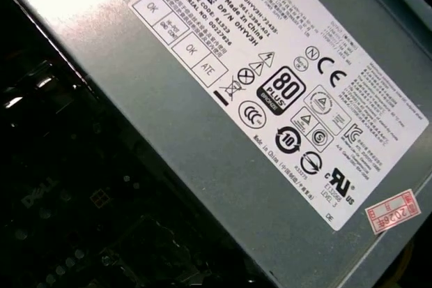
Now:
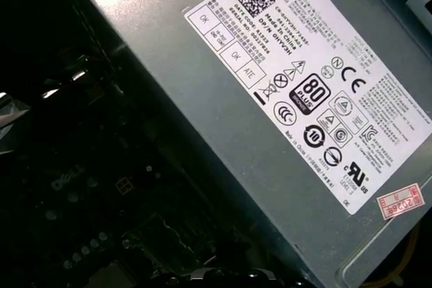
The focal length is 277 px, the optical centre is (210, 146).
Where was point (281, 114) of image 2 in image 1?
[248, 115]
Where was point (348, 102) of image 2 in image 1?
[327, 98]
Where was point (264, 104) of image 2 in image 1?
[227, 104]
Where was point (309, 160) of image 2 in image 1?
[282, 169]
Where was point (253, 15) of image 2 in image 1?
[211, 1]
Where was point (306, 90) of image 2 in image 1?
[276, 86]
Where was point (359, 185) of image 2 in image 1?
[343, 195]
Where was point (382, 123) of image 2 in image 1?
[367, 121]
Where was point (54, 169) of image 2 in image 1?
[24, 184]
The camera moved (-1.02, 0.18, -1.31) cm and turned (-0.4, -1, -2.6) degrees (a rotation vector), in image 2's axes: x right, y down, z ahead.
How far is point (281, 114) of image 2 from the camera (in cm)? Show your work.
Match in image 1: (248, 115)
Lens distortion: small
With the camera's turn undone = (248, 115) rotated by (0.4, 1, 2.6) degrees = (254, 115)
Shift in x = 254 - 281 = -27 px
Pixels from centre = 254 - 210 = 44 px
Depth = (focal length * move right - pixels from centre * move ahead) / shift = (277 * (-1.02) - 44 * (-1.31)) / (-27) = (-282.54 - (-57.64)) / (-27) = -224.9 / (-27) = 8.3 cm
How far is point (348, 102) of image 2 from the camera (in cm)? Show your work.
Match in image 1: (327, 98)
Lens distortion: small
With the camera's turn undone = (327, 98) rotated by (0.4, 1, 2.6) degrees = (335, 101)
Shift in x = 335 - 348 = -13 px
Pixels from centre = 335 - 210 = 125 px
Depth = (focal length * move right - pixels from centre * move ahead) / shift = (277 * (-1.02) - 125 * (-1.31)) / (-13) = (-282.54 - (-163.75)) / (-13) = -118.79 / (-13) = 9.1 cm
